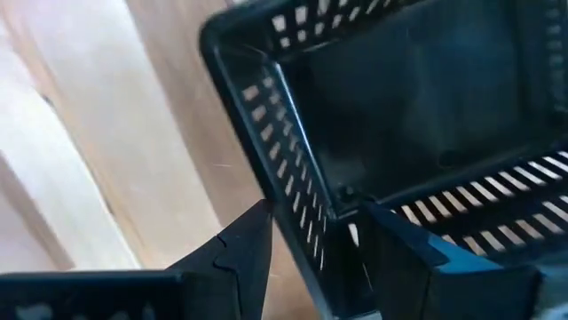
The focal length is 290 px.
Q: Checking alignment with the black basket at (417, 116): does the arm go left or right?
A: Right.
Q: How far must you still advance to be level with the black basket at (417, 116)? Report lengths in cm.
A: 4 centimetres.
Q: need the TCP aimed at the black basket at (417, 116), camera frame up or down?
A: Up.
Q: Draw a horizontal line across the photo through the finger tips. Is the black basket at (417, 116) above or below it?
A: Above.
